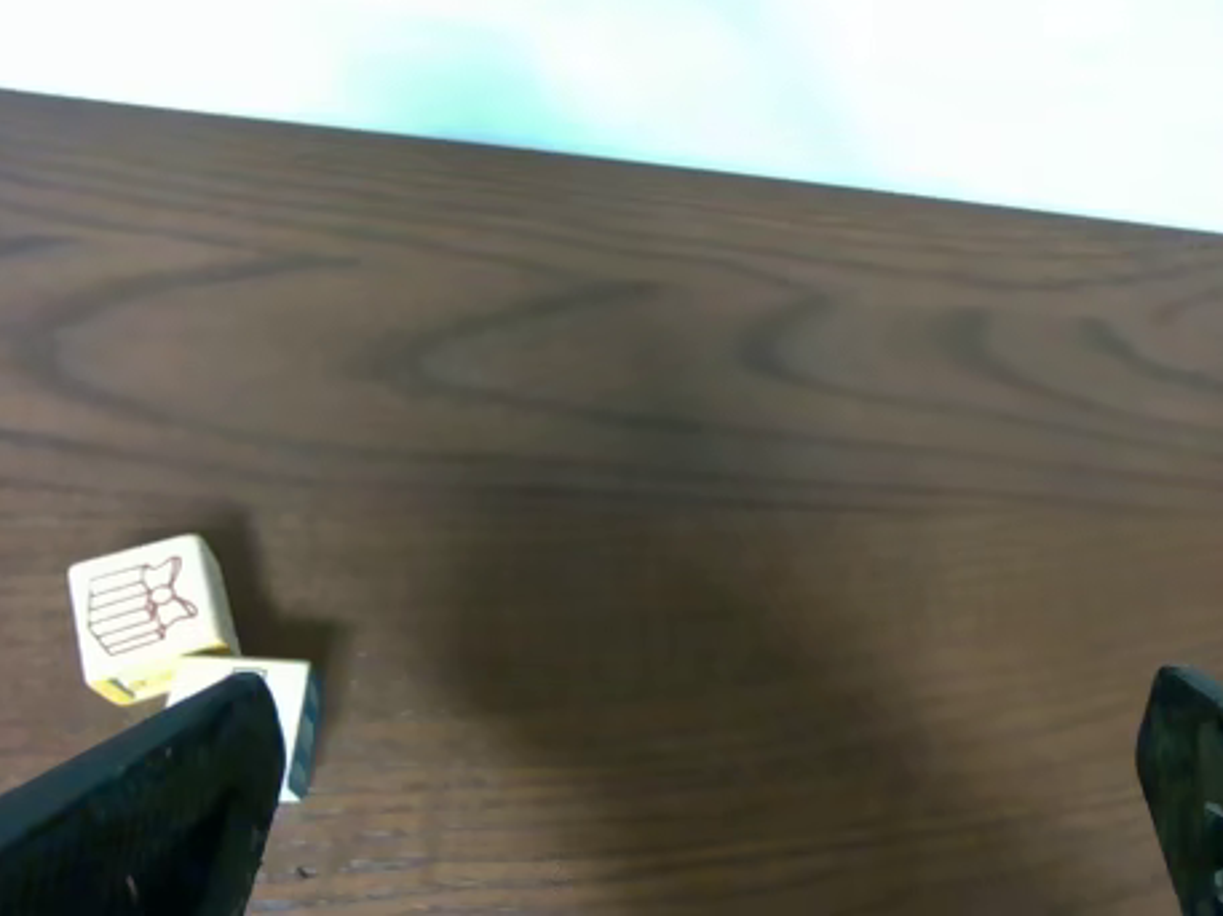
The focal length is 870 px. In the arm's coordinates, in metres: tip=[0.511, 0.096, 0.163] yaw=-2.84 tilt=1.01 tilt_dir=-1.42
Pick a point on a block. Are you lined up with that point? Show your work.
Block: at (151, 609)
Going straight down, the gripper lands at: (543, 882)
Gap right in the image ~ -0.106 m
Gap up in the image ~ 0.054 m
Image right, in the arm's axes = (cos(yaw), sin(yaw)) = (cos(-2.84), sin(-2.84)) = (-0.955, -0.297)
Image up, in the arm's axes = (-sin(yaw), cos(yaw)) = (0.297, -0.955)
Move = gap right * image right + gap up * image up = -0.106 * (-0.955, -0.297) + 0.054 * (0.297, -0.955) = (0.117, -0.020) m
Goal = tip + move = (0.511, 0.096) + (0.117, -0.020) = (0.628, 0.076) m
Distance to move = sqrt(0.117**2 + (-0.020)**2) = 0.119 m
Lined up (within 0.02 m)? 0.119 >= 0.02, so no
